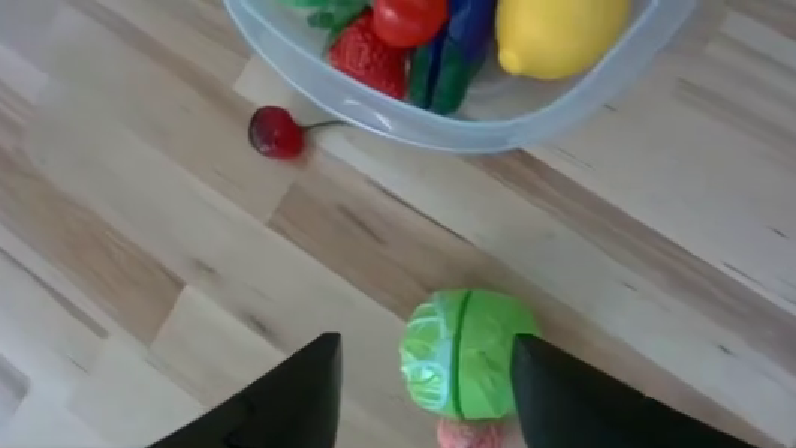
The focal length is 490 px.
[request] Suppose each object is pasted where the other one was. Is the red cherry located at <277, 140> now to the right or left of the green ball?
(1) right
(2) left
[reply] 1
[request] For a vector drawn from the green ball to the red cherry located at <277, 140> in image coordinates, does its horizontal component point right or left?
(1) left
(2) right
[reply] 1
[request] With pixel rows counted downward from the top edge, which has the larger row number, the red cherry located at <277, 140> or the green ball?
(1) the red cherry
(2) the green ball
[reply] 2
[request] In a top-to-bottom list of what's in the photo, would the strawberry located at <364, 57> be placed ahead of the green ball?
(1) yes
(2) no
[reply] 1
